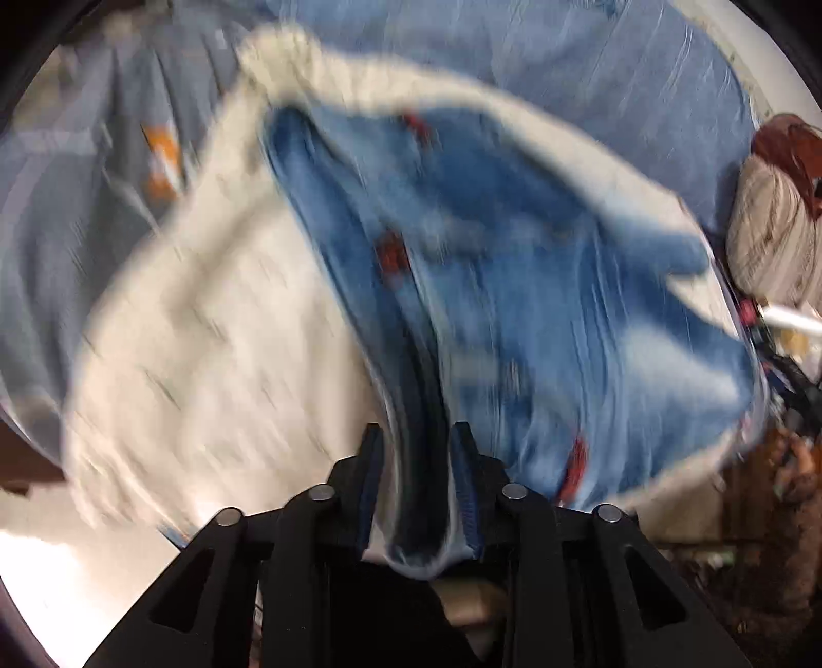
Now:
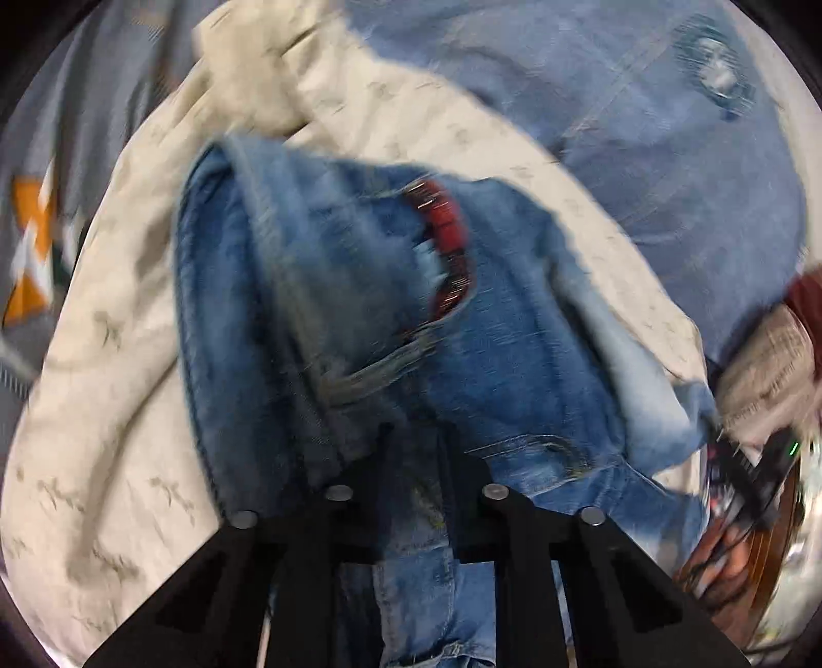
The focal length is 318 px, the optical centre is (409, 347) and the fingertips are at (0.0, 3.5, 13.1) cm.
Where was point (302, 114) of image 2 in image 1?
[318, 99]
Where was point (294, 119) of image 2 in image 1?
[314, 102]
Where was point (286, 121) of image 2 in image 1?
[310, 102]
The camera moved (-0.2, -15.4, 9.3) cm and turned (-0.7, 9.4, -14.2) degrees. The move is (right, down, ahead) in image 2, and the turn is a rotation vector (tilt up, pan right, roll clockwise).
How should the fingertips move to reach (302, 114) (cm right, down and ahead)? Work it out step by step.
Same point in image 1: (318, 99)
Lens distortion: too large to triangulate
Depth by eye ≈ 17.5 cm
Right of the camera ≈ -7.7 cm
Down from the camera ≈ -16.8 cm
Offset = (right, down, depth) - fingertips = (-7.7, -16.8, 17.5) - (0.0, 3.5, 13.1) = (-7.7, -20.3, 4.4) cm
Between the fingers? no
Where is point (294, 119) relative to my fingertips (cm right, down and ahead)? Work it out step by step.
Same point in image 1: (314, 102)
Lens distortion: too large to triangulate
Depth by eye ≈ 17.2 cm
Right of the camera ≈ -8.1 cm
Down from the camera ≈ -16.1 cm
Offset = (right, down, depth) - fingertips = (-8.1, -16.1, 17.2) - (0.0, 3.5, 13.1) = (-8.1, -19.6, 4.1) cm
Between the fingers? no
